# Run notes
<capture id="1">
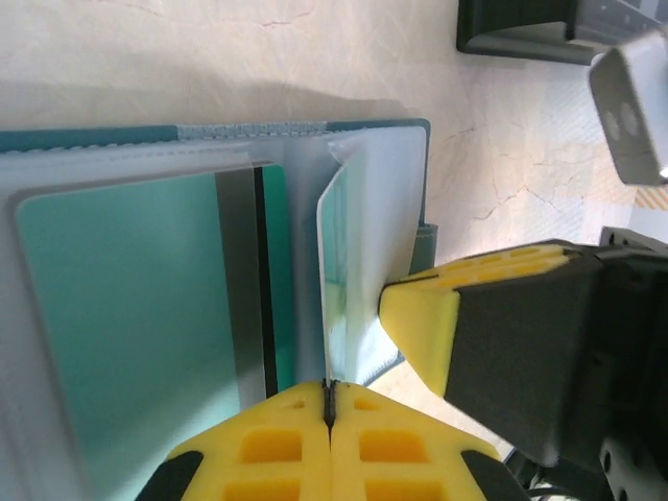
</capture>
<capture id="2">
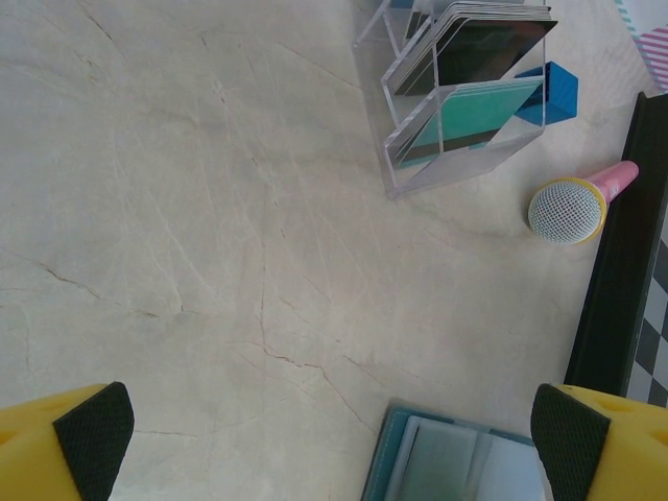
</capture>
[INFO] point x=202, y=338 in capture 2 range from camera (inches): 7.5
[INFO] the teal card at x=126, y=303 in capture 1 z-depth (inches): 3.1
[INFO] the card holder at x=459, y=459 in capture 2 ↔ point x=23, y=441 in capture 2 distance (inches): 10.5
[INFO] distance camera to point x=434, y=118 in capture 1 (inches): 6.5
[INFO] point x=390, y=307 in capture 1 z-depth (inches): 5.6
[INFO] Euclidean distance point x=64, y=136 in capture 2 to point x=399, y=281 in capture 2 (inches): 7.4
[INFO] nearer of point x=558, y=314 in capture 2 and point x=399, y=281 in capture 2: point x=399, y=281 in capture 2
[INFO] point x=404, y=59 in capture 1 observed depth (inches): 5.6
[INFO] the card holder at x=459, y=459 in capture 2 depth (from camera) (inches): 10.6
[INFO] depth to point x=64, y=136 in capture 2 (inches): 6.4
